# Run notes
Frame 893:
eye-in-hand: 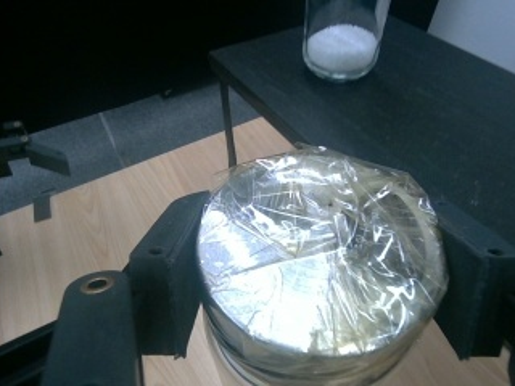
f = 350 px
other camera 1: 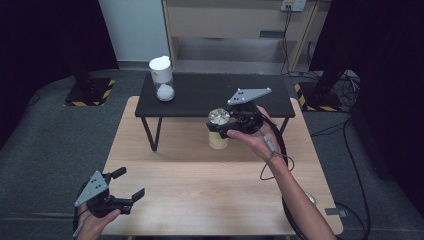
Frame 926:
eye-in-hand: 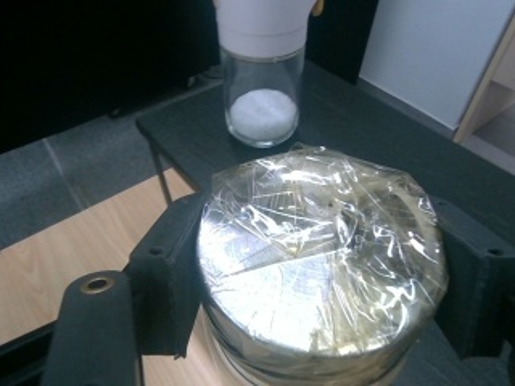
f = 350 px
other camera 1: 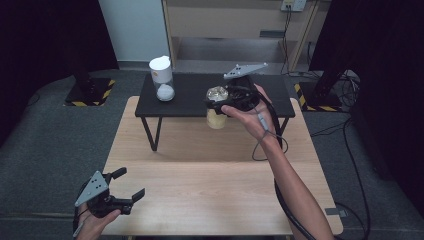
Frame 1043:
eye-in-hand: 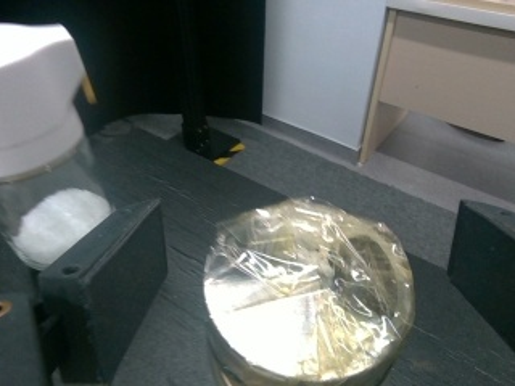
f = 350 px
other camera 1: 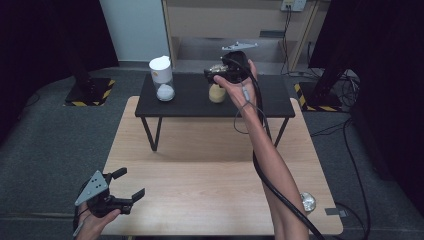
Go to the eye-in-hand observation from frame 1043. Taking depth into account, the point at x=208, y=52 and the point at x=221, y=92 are 22.0 cm apart.
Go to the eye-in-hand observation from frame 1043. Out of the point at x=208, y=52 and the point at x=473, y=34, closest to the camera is the point at x=473, y=34.
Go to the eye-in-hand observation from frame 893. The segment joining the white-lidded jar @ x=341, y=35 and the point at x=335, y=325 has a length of 23.7 cm.
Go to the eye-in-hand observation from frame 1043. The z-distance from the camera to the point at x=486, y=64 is 117.0 cm.
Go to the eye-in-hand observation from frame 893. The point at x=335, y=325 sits 6.7 cm from the camera.
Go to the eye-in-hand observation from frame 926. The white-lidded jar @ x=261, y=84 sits 23.4 cm from the camera.
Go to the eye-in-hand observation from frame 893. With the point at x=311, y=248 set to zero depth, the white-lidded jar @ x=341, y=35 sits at 17.4 cm.
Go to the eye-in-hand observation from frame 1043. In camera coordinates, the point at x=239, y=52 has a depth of 158.0 cm.
